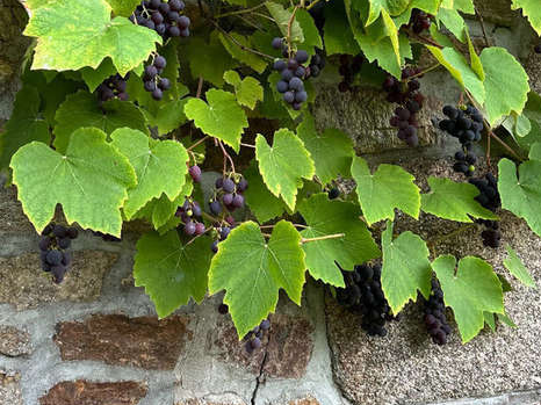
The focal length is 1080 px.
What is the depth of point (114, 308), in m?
1.332
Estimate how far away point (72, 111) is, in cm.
120.1
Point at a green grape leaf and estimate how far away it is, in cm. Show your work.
Position in the image: (86, 35)
Edge pixels: (26, 28), (154, 44)
Apparent size = sqrt((154 - 26)^2 + (44 - 28)^2) = 129 px
Real size: about 13.0 cm
Distance from the camera = focal length * real size / apparent size = 1080 * 13.0 / 129 = 108.8 cm
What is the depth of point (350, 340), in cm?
143.1
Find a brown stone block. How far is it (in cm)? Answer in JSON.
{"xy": [34, 280], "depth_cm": 130.2}
